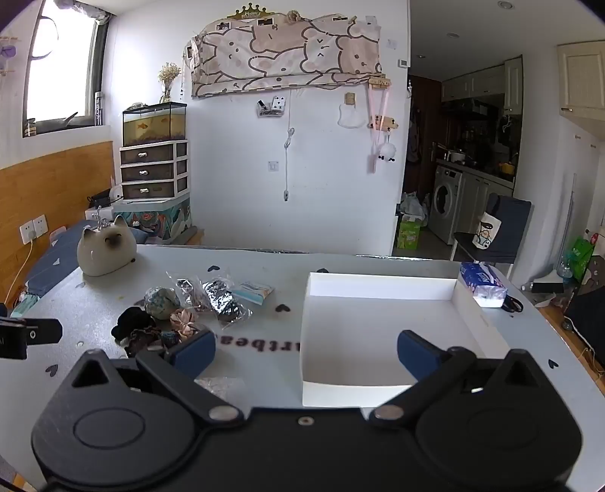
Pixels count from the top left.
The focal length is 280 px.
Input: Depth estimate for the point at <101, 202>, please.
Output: 120.0 cm
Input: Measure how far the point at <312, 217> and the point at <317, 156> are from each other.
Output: 33.1 cm
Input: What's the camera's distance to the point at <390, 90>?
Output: 117.8 cm
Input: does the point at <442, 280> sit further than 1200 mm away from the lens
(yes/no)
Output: No
